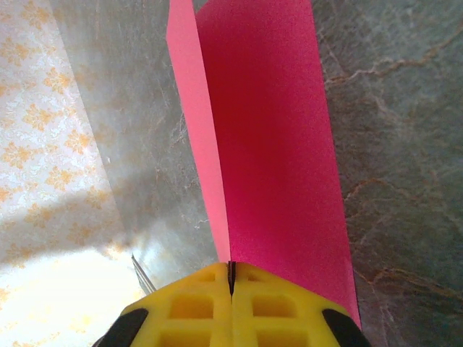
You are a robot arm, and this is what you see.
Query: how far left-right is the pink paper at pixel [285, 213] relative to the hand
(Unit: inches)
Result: 0.7 in to the right.
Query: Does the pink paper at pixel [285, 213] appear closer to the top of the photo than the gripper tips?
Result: Yes.
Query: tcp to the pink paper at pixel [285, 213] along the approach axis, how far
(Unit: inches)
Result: ~0.6 in.
